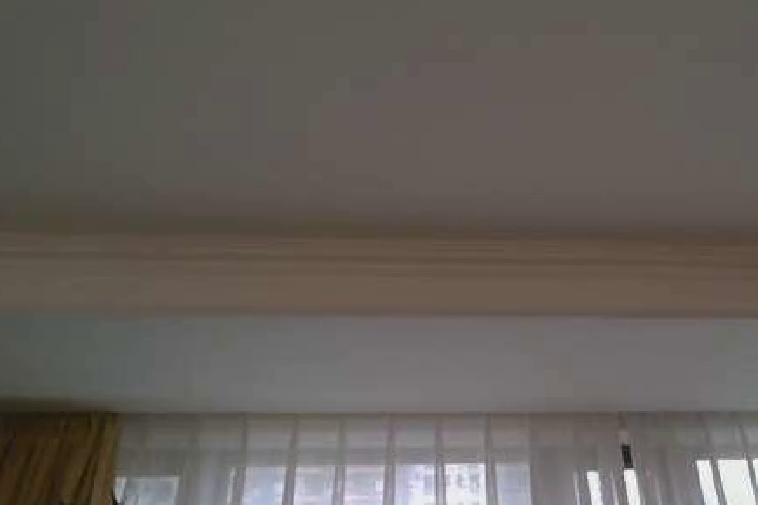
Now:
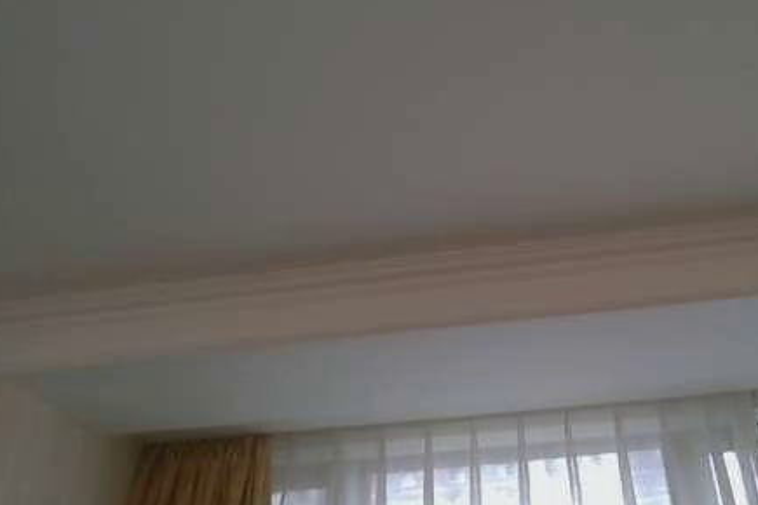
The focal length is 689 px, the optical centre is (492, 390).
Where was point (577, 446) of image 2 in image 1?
[446, 453]
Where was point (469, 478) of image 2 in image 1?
[334, 477]
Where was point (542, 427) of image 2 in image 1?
[413, 431]
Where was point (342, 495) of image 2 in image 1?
[195, 485]
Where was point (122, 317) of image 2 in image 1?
out of view
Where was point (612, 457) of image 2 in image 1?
[480, 466]
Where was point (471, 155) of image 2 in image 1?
[360, 142]
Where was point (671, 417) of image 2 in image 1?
[541, 431]
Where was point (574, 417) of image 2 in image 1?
[446, 423]
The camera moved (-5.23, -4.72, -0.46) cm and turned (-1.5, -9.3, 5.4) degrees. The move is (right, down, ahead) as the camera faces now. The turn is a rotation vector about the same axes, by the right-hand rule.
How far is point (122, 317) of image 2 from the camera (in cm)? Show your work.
In image 1: out of view, so can't triangulate
Depth by eye ≈ 203.2 cm
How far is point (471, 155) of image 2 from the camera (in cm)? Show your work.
In image 1: (360, 142)
Lens distortion: small
Corrected for the turn = (360, 142) rotated by (1.5, 9.3, -5.4) degrees = (449, 135)
Parallax in x = 449 - 471 = -22 px
Pixels from centre = 449 - 492 = -43 px
Depth = (focal length × move right - pixels from centre × move ahead) / parallax = (689 × (-5.23) - (-43) × (-0.46)) / (-22) = (-3603.47 - 19.78) / (-22) = -3623.25 / (-22) = 164.7 cm
